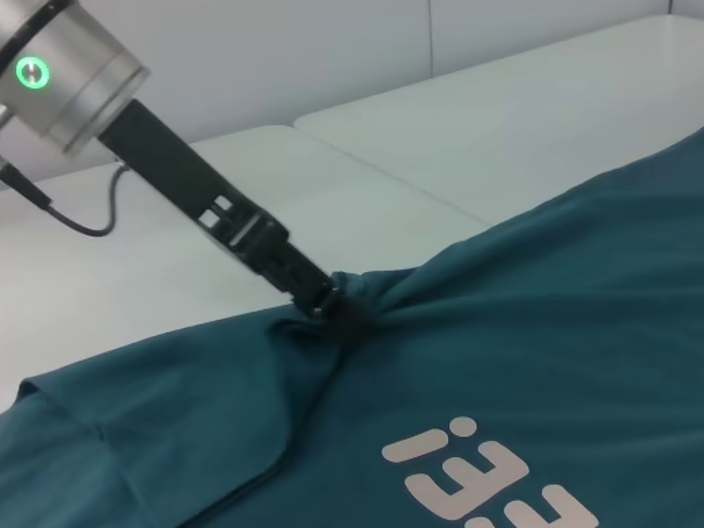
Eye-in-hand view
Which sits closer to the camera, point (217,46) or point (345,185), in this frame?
point (345,185)
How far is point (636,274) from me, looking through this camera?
55.7 cm
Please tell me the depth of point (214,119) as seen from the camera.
98.4 cm
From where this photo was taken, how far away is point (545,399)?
44.6 cm
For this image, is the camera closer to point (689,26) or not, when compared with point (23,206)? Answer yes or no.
no
